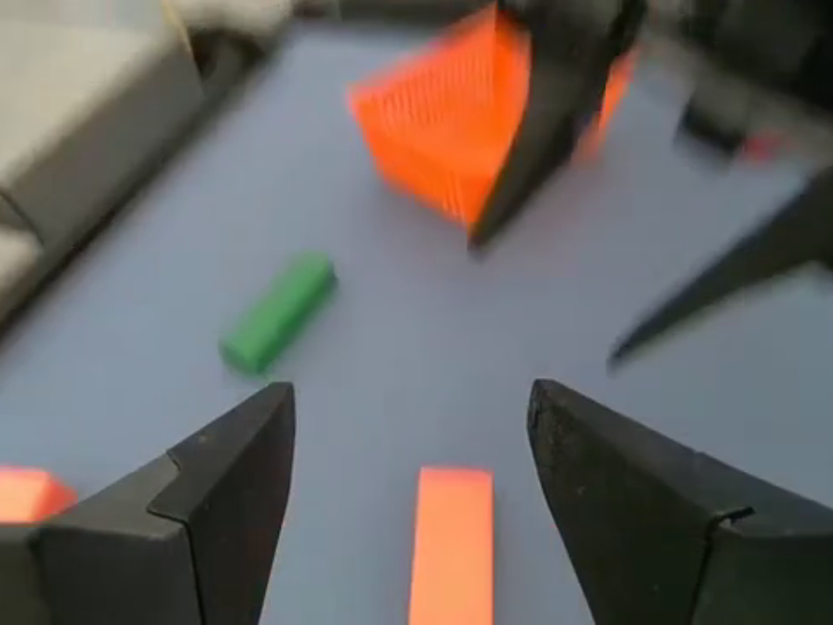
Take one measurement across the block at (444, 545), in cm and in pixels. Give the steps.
True size ≈ 3.0 cm
Edge pixels: (413, 545), (493, 545)
Apparent size = 493 − 413 = 80 px
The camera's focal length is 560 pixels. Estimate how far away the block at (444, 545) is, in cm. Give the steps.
Distance = focal length × true size ÷ apparent size = 560 × 3.0 ÷ 80 = 21.0 cm
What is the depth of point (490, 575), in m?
0.21
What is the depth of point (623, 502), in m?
0.07
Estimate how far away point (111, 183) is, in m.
0.40
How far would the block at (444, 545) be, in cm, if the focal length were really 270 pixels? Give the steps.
Distance = focal length × true size ÷ apparent size = 270 × 3.0 ÷ 80 = 10.1 cm
